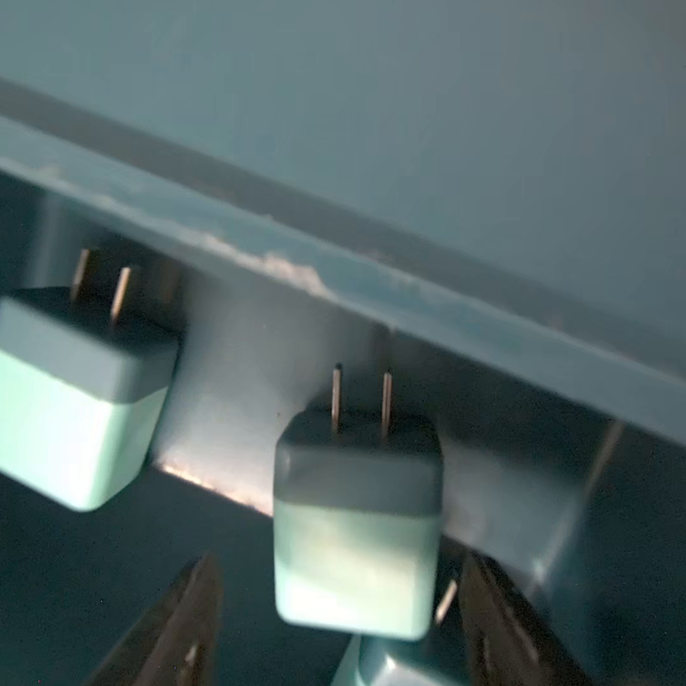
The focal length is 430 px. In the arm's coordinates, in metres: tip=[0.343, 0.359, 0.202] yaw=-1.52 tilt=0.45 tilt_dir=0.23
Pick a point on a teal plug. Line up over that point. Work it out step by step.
Teal plug: at (354, 523)
Where the gripper would land: (347, 569)
Error right in the picture ≈ 0.003 m
Error up in the picture ≈ 0.010 m
Picture right, in the arm's axes = (cos(yaw), sin(yaw)) = (cos(-1.52), sin(-1.52)) = (0.051, -0.999)
Picture up, in the arm's axes = (-sin(yaw), cos(yaw)) = (0.999, 0.051)
Move = error right · picture right + error up · picture up = 0.003 · (0.051, -0.999) + 0.010 · (0.999, 0.051) = (0.010, -0.002) m
Goal = tip + move = (0.343, 0.359) + (0.010, -0.002) = (0.353, 0.357) m
Length of the move = √(0.010² + (-0.002)²) = 0.010 m
Already lined up (within 0.02 m)? 0.010 < 0.02, so yes
